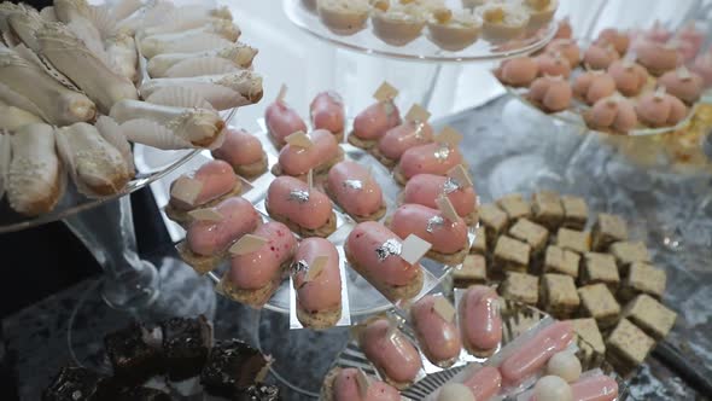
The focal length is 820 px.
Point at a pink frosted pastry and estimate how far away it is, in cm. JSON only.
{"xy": [317, 283], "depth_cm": 52.8}
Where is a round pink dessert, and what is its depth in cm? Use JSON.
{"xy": [430, 227], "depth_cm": 56.8}
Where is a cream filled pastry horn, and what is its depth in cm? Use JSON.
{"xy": [34, 170], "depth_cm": 46.2}
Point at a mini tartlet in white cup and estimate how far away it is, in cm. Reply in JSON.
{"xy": [454, 29], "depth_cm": 72.0}
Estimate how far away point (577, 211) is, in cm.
82.0
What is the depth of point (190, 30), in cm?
59.1
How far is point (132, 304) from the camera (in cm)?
69.3
